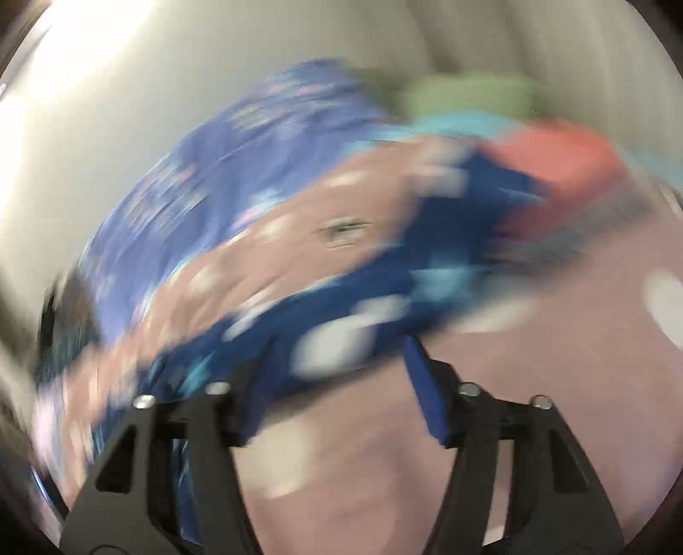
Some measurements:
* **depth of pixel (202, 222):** 85.1 cm.
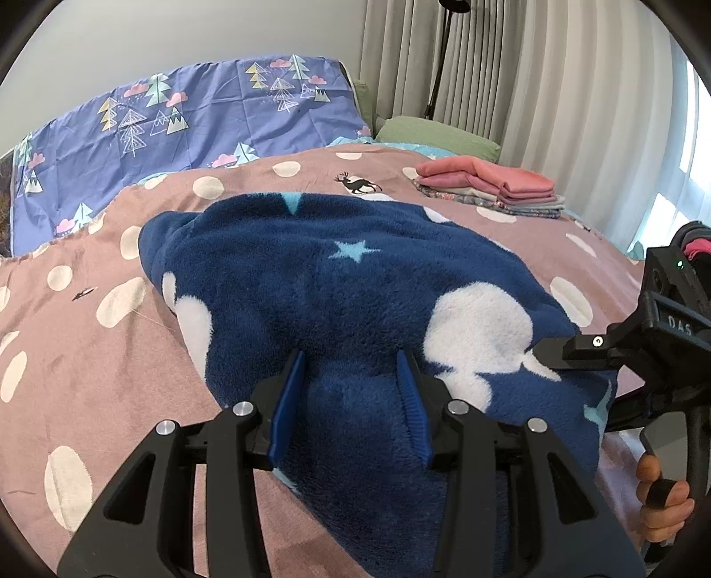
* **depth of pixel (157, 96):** 58.0 cm.
